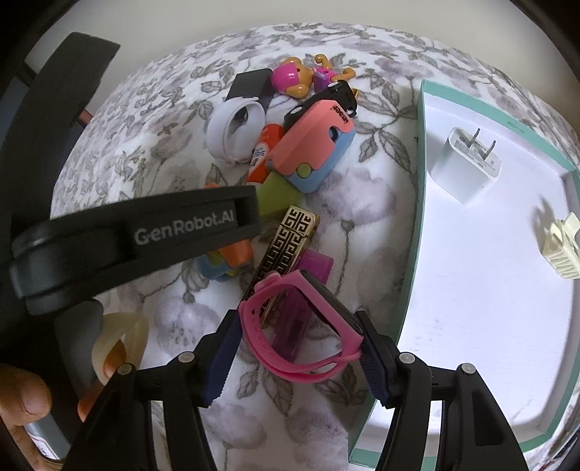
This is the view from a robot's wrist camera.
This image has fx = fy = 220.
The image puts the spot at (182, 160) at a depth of 19.9 centimetres.
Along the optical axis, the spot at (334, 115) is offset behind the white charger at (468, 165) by 3.6 centimetres.
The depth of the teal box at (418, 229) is 11.3 centimetres.
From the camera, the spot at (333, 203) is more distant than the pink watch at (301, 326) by 2.1 centimetres.
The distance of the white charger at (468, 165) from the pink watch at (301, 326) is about 14.7 centimetres.
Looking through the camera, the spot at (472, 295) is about 11.5 centimetres away.
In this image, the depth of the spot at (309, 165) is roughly 14.2 centimetres.
